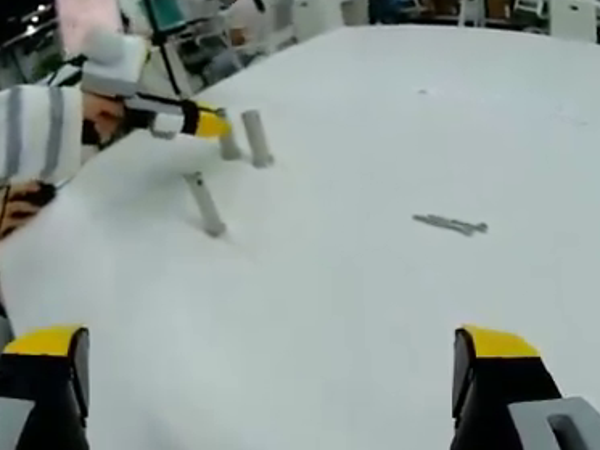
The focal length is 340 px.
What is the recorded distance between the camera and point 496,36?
69.7 centimetres

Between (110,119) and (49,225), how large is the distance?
7.82 inches

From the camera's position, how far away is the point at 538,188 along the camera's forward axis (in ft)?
0.856

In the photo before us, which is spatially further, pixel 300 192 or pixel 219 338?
pixel 300 192

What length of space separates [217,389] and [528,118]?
17.69 inches

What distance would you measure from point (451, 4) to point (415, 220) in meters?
5.213

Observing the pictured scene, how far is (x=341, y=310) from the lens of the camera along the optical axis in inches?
8.66

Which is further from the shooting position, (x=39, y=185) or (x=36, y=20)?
(x=36, y=20)

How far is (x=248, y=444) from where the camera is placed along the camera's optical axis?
0.520 ft

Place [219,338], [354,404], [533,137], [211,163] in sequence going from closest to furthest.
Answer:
[354,404]
[219,338]
[533,137]
[211,163]

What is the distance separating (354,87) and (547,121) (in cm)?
31.6

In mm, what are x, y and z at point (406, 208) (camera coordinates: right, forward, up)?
(92, 285, 13)

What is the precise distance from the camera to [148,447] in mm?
158

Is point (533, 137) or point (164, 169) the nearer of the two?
point (533, 137)

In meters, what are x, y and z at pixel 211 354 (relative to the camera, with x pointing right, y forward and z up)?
(-0.056, 0.209, -0.087)

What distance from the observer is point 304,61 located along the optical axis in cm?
73.4

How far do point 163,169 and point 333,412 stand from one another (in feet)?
1.257

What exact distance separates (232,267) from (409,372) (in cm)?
15.8

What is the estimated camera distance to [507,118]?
364 mm

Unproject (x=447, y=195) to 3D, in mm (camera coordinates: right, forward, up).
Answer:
(133, 285, 23)

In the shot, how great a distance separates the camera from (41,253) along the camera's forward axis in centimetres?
33.1

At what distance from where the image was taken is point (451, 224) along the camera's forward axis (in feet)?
0.844

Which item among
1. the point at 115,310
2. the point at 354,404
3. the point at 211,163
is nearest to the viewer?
the point at 354,404
